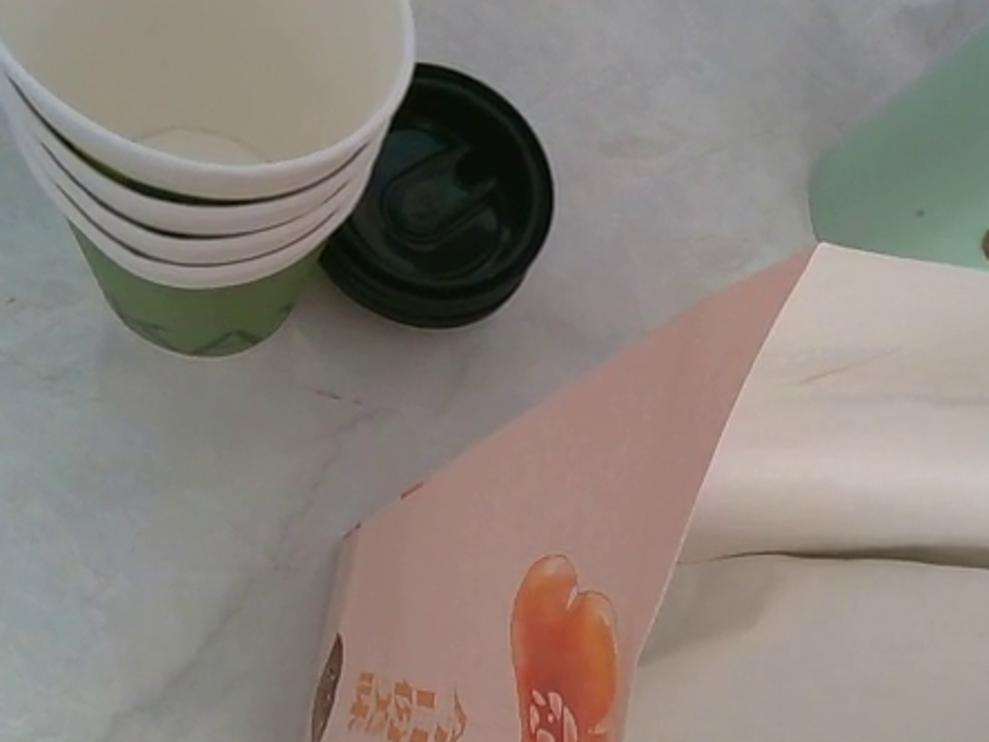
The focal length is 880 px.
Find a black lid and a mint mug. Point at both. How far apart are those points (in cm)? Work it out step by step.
Black lid: at (439, 199), depth: about 33.4 cm
Mint mug: at (978, 157), depth: about 37.1 cm
Offset across the image: about 22.5 cm
Depth offset = 37.1 - 33.4 = 3.7 cm
Straight-line distance = sqrt(offset across the image^2 + depth offset^2) = sqrt(22.5^2 + 3.7^2) = 22.8 cm
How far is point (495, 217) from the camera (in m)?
0.342
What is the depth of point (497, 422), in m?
0.364
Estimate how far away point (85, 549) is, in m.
0.290
